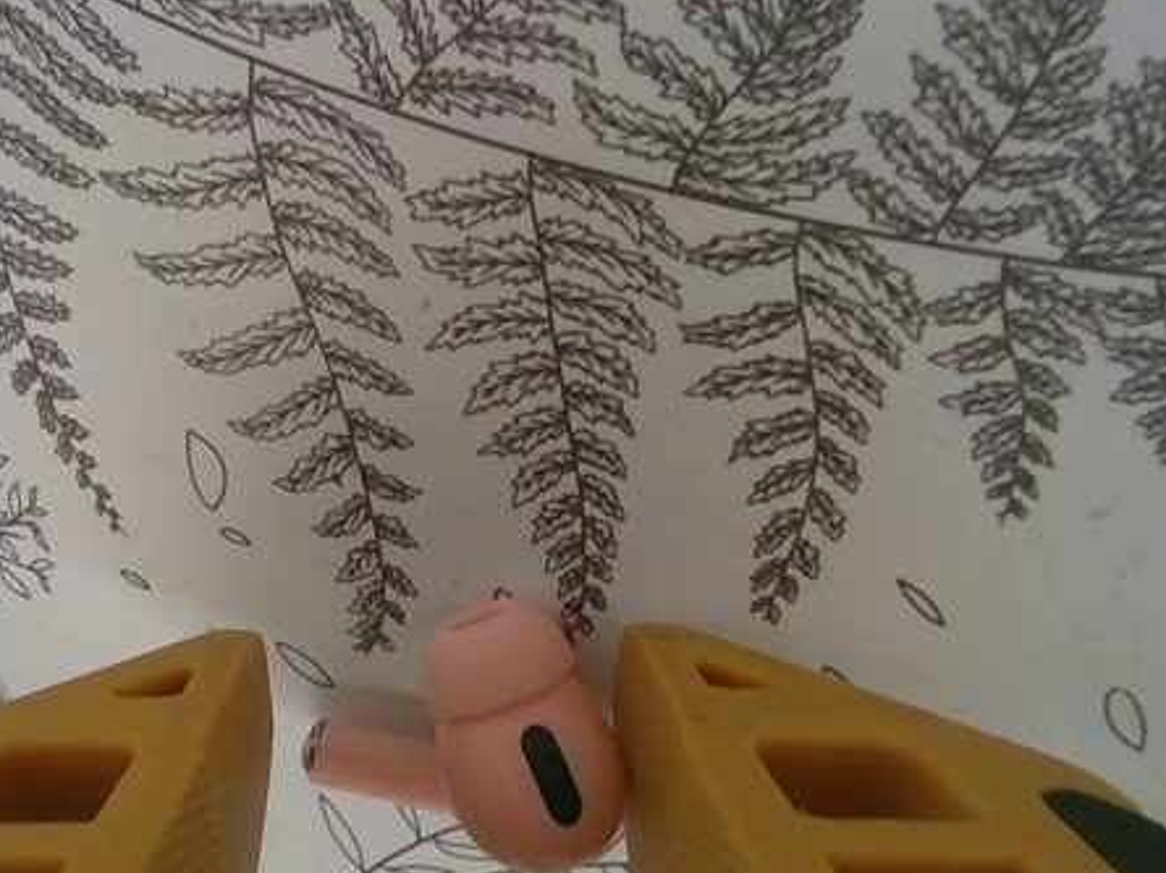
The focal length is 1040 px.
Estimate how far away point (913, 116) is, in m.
0.075
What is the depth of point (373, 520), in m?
0.097
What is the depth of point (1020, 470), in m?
0.080
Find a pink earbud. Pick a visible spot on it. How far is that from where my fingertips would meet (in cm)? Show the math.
Where the fingertips would meet: at (444, 681), depth: about 9.4 cm
Pink earbud: at (525, 764), depth: about 8.8 cm
Ahead = object depth - fingertip depth = 8.8 - 9.4 = -0.6 cm
Right of the fingertips: about 0.7 cm
Down from the fingertips: about 0.5 cm
Distance = sqrt(ahead^2 + right^2 + down^2) = sqrt((-0.6)^2 + 0.7^2 + 0.5^2) = 1.0 cm
